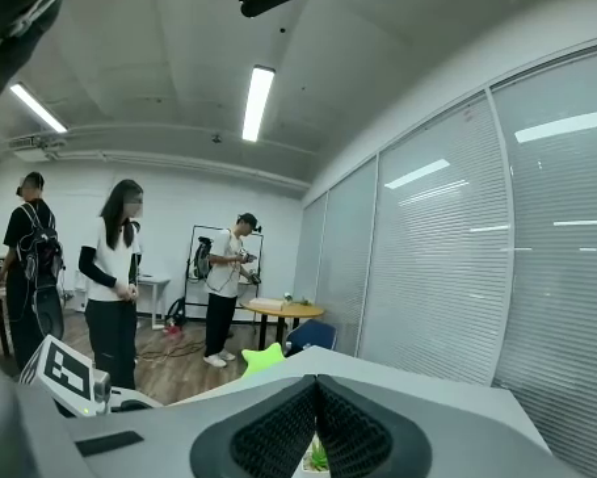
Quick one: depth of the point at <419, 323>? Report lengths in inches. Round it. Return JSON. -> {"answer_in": 40}
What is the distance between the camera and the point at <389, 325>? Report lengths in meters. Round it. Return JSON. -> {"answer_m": 1.25}
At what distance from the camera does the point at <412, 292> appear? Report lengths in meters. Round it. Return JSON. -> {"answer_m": 1.13}
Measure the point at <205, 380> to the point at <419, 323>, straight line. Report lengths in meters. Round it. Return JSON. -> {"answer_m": 1.94}
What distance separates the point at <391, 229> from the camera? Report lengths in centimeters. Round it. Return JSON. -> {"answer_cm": 146}
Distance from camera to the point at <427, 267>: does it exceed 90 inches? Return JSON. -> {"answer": false}
